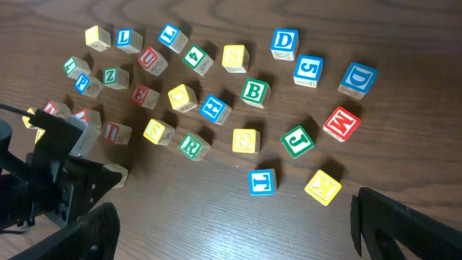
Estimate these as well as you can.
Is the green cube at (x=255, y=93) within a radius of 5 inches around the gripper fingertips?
no
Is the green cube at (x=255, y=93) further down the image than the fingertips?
no
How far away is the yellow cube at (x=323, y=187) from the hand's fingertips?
~0.206 metres
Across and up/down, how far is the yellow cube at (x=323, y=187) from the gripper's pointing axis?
right: 0.107 metres, then down: 0.100 metres
